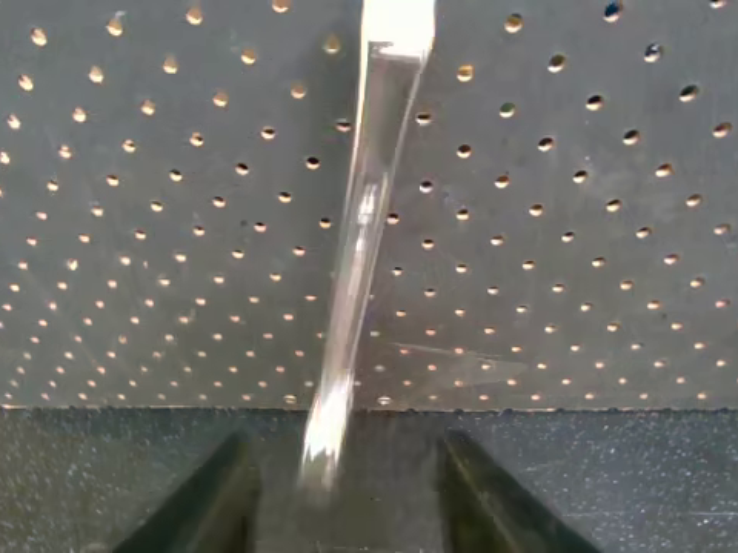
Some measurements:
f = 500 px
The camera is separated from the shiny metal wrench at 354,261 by 20.5 cm.
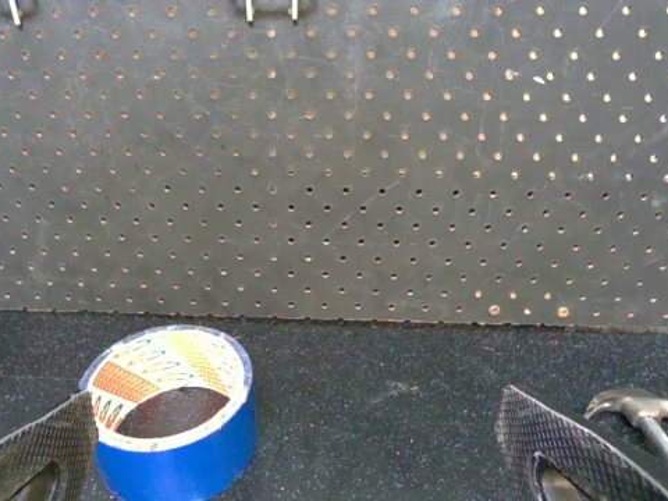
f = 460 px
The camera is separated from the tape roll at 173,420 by 26.9 cm.
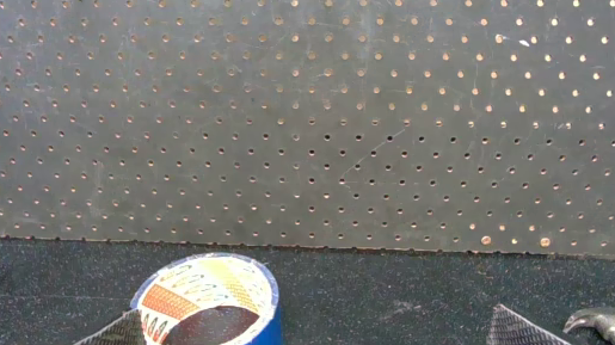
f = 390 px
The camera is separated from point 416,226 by 33.6 cm.
